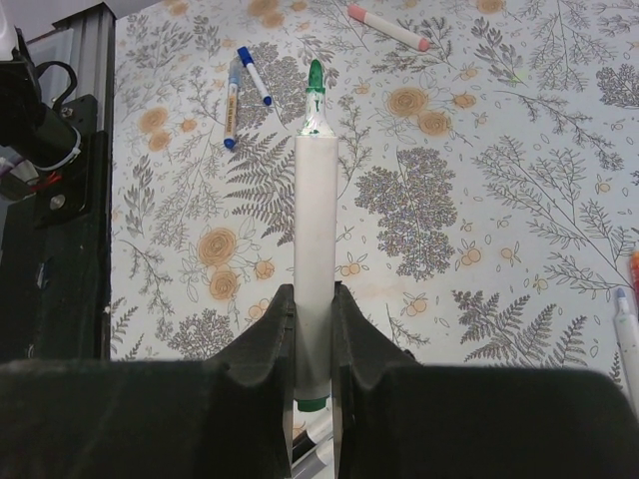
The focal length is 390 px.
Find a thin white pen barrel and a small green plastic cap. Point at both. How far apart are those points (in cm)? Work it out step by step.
Thin white pen barrel: pixel (316, 152), depth ~ 11.6 cm
Small green plastic cap: pixel (314, 404), depth ~ 12.1 cm
Gap in the image plane ~ 7.7 cm
Depth gap = 12.1 - 11.6 = 0.5 cm
Distance = sqrt(gap in the image plane**2 + depth gap**2) = sqrt(7.7**2 + 0.5**2) = 7.7 cm
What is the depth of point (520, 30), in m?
0.403
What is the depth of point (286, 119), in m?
0.425
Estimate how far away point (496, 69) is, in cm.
38.8
